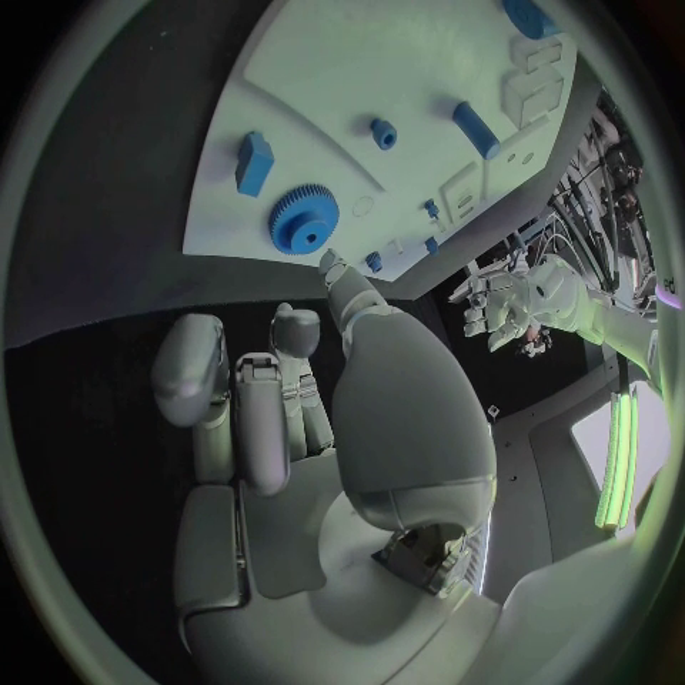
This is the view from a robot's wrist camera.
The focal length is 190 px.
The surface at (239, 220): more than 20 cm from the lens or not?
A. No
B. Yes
A
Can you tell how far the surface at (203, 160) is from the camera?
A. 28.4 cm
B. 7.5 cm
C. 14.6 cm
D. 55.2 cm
B
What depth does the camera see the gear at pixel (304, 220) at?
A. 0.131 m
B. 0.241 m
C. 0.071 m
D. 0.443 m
A
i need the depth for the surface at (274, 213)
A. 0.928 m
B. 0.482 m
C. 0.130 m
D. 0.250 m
C
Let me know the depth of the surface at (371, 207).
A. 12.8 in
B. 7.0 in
B
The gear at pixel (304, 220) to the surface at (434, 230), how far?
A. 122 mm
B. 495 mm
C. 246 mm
C
